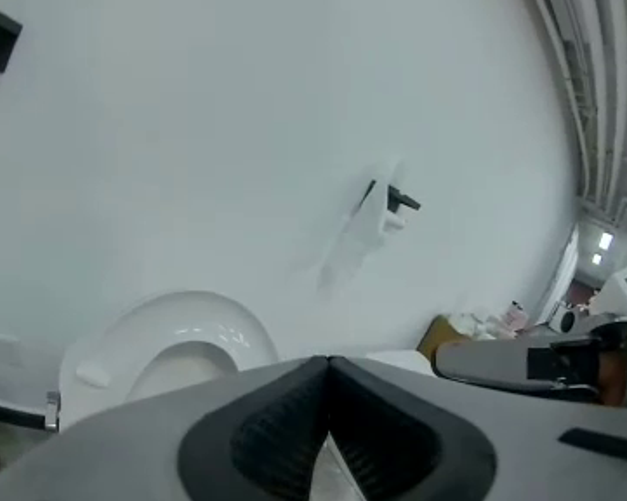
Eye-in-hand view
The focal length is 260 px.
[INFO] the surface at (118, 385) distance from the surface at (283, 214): 52.7 cm
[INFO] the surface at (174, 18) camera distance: 38.3 cm
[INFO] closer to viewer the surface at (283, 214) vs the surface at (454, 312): The surface at (283, 214)
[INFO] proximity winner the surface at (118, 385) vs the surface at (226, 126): The surface at (118, 385)
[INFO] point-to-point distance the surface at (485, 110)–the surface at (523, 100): 48.2 cm
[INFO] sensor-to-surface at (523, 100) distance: 108.4 cm
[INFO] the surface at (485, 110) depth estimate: 94.6 cm
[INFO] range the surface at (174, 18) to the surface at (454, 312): 189.3 cm
